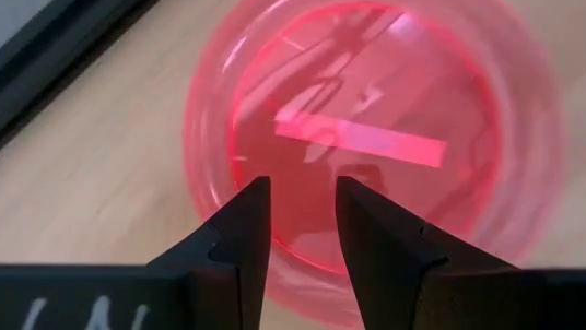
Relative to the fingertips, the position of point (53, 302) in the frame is lower.
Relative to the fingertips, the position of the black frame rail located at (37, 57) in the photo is higher.
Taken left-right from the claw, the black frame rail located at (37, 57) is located 10.3 cm to the left.
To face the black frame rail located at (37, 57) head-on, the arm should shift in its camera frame up.
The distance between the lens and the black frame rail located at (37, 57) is 14.0 cm.
